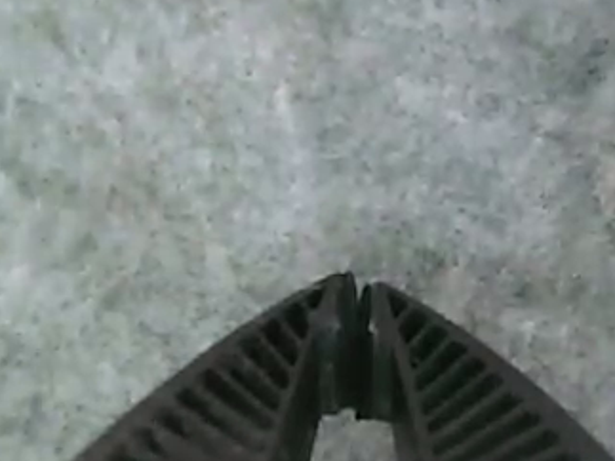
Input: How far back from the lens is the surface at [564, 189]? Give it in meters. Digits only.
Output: 0.136
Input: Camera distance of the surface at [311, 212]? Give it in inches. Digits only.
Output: 5.3
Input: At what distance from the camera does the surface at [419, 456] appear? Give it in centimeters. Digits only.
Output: 9.4
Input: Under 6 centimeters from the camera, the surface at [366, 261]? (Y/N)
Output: N.
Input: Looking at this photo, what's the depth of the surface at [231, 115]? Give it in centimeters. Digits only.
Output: 13.3
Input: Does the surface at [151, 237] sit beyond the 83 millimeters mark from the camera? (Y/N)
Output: Y.
